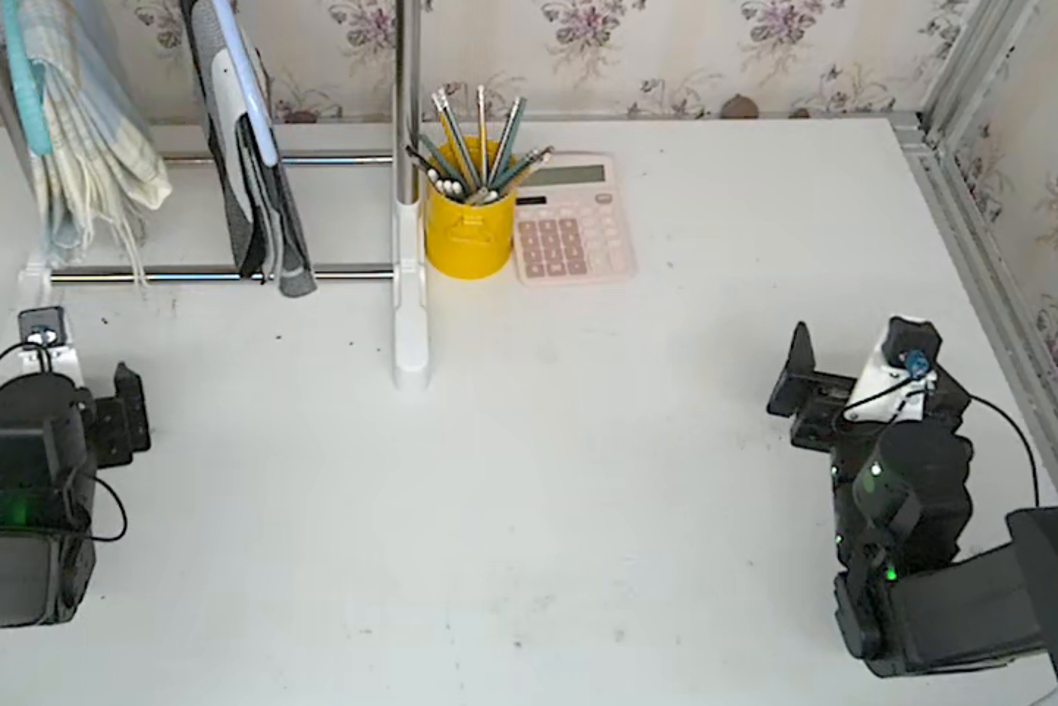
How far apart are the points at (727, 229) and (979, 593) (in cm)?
56.1
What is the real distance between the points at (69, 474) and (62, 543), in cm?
6.3
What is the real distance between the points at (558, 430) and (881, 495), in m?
0.298
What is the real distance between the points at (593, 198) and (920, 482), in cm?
50.1
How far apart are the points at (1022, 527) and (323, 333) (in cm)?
64.1
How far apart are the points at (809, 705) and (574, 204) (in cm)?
51.1
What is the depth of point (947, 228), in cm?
116.2
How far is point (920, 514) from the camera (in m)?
0.677
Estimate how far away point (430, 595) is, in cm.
87.5
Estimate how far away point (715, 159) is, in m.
1.226
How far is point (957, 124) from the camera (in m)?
1.251
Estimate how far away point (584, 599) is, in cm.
87.3
